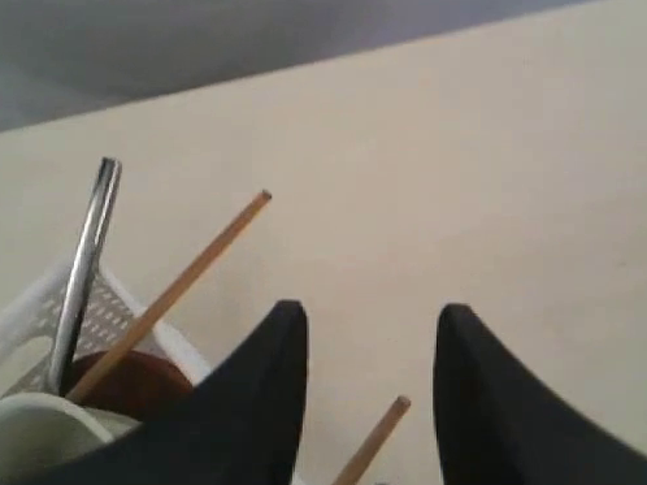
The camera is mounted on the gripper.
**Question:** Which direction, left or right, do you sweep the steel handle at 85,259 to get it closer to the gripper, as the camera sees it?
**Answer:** Right

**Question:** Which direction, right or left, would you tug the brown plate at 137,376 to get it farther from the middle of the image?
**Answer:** Left

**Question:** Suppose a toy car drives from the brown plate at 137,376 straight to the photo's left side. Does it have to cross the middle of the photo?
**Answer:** No

